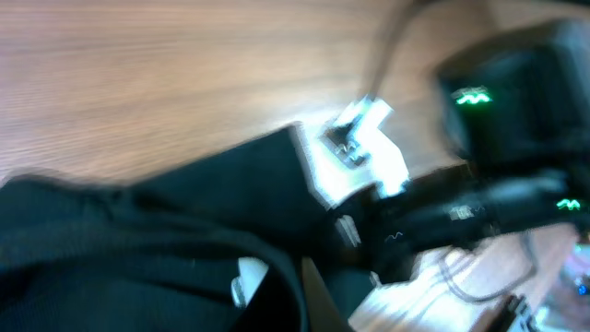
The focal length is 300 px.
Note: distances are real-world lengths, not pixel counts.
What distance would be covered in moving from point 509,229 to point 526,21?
0.757 metres

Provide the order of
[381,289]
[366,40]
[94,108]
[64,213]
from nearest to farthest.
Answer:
[64,213]
[94,108]
[381,289]
[366,40]

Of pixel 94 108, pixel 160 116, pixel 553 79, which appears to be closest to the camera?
pixel 553 79

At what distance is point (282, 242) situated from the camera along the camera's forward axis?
0.890 ft

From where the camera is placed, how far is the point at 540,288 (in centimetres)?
52.8

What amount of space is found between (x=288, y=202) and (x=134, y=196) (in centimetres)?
13.3

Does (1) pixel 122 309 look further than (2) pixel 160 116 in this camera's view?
No

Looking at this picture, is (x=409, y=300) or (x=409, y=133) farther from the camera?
(x=409, y=133)

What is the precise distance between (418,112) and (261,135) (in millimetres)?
271

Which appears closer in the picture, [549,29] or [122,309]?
[549,29]

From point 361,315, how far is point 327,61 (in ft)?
0.975

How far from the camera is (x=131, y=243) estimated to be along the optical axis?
0.668 ft

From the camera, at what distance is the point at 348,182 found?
1.138 ft

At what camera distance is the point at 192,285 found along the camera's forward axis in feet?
0.736

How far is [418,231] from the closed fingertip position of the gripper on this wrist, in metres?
0.146

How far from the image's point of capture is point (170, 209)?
0.231m

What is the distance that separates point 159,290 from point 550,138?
0.857 ft

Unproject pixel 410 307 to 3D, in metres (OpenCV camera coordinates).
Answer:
(0.137, 0.168, 0.355)

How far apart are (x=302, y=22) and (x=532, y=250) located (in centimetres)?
56.7

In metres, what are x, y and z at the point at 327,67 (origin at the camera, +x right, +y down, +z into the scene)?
(0.040, -0.123, 0.371)

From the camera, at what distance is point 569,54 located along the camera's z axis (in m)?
0.138

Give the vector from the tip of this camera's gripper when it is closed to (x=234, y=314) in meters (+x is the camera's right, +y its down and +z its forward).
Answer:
(-0.047, 0.083, 0.140)

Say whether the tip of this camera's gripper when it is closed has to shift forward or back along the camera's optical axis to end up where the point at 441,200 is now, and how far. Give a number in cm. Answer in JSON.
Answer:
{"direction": "forward", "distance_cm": 10.6}

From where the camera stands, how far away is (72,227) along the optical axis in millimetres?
191

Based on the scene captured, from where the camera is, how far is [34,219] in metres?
0.184

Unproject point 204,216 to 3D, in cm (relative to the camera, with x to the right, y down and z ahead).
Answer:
(-7.5, 4.0, 24.4)

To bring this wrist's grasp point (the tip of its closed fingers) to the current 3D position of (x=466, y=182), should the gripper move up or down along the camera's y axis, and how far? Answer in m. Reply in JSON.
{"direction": "up", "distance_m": 0.024}
